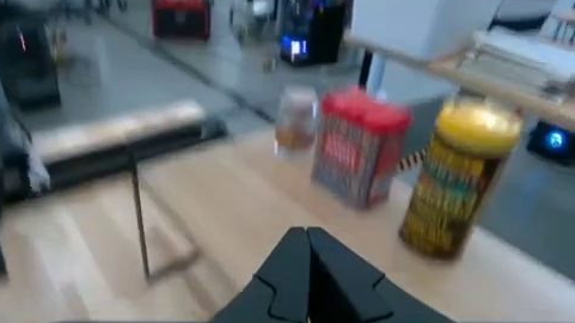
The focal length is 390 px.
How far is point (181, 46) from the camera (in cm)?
332.8
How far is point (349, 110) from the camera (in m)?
0.30
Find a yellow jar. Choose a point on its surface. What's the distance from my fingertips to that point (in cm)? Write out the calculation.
Where the fingertips would meet: at (308, 247), depth ≈ 10.9 cm
Yellow jar: at (475, 140), depth ≈ 23.0 cm
Ahead = object depth − fingertip depth = 23.0 − 10.9 = 12.1 cm
Right of the fingertips ≈ 11.0 cm
Down from the fingertips ≈ -4.2 cm
Distance = √(ahead² + right² + down²) = √(12.1² + 11.0² + (-4.2)²) = 16.9 cm
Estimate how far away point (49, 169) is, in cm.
56.2
